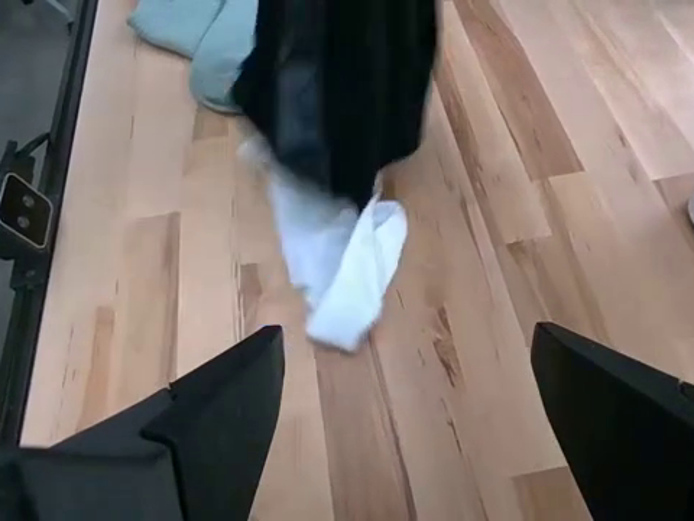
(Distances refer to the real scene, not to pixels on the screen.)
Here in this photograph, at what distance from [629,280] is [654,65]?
0.723 feet

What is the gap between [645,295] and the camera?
0.298m

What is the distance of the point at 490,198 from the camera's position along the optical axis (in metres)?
0.347

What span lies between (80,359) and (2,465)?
32.3cm

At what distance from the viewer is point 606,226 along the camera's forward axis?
326mm

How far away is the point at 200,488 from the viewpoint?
6.6cm

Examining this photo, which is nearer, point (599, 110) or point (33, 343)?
point (33, 343)

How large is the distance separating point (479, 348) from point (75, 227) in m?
0.313

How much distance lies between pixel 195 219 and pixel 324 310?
0.135 metres

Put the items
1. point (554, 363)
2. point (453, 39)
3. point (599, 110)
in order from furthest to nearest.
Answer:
point (453, 39), point (599, 110), point (554, 363)

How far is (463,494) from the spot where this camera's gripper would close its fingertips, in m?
0.191

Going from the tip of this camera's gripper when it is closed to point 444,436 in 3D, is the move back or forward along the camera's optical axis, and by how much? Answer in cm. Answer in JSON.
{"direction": "forward", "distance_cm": 16.3}

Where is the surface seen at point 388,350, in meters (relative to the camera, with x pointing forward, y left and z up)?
(0.299, -0.027, -0.058)

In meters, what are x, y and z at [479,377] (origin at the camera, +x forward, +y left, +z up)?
(0.286, -0.082, -0.072)

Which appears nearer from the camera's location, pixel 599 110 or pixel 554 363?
pixel 554 363

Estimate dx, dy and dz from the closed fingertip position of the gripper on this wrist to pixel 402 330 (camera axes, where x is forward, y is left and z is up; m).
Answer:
(0.196, -0.020, -0.027)

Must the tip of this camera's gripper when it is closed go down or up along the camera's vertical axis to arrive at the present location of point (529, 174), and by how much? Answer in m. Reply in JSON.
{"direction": "up", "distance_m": 0.085}

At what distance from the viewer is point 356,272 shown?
0.301 metres

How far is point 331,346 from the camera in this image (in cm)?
30.4

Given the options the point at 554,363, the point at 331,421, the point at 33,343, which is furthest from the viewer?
the point at 33,343

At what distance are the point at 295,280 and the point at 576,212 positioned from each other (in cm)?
20.8

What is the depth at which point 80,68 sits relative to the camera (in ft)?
1.520

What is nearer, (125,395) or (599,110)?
(125,395)

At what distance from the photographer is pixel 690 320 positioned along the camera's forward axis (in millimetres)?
288

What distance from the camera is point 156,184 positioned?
38.4 centimetres

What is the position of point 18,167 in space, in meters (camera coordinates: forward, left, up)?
(0.358, 0.243, 0.069)

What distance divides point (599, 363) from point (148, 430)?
0.072 meters
